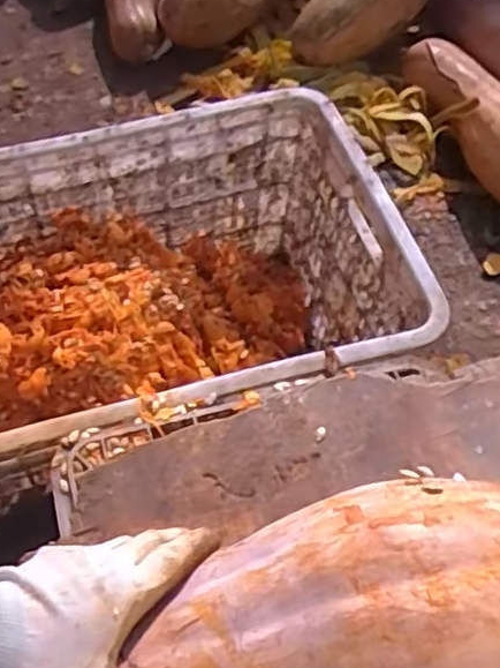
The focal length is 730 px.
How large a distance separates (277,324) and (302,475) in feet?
1.219

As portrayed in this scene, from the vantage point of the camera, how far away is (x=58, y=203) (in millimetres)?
815

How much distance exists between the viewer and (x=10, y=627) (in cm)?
33.5

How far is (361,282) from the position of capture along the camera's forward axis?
81.3 cm

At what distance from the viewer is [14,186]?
0.774 metres

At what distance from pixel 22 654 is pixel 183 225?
25.66 inches

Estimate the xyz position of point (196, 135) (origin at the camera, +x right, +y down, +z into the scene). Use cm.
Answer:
(-6.0, -21.9, 80.5)

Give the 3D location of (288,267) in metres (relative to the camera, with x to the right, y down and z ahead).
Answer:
(0.050, -0.090, 0.997)

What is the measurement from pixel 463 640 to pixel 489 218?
0.861m

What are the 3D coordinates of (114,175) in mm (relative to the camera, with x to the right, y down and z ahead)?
(-152, -176, 804)

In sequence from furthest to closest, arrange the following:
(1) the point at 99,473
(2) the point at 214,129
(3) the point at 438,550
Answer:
(2) the point at 214,129
(1) the point at 99,473
(3) the point at 438,550

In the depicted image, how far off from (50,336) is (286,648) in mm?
451

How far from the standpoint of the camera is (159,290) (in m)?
0.803

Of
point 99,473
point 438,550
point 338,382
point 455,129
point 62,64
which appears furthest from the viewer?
point 62,64

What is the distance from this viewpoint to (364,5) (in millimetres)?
1137

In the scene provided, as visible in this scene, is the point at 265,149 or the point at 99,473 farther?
the point at 265,149

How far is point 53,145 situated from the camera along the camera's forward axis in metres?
0.754

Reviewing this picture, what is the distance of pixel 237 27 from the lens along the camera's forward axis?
1.177 m

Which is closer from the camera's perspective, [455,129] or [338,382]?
[338,382]

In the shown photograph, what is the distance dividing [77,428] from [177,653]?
25.7 centimetres

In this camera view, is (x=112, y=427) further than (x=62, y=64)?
No

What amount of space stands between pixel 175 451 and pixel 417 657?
0.870 feet

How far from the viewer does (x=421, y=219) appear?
1.096 meters
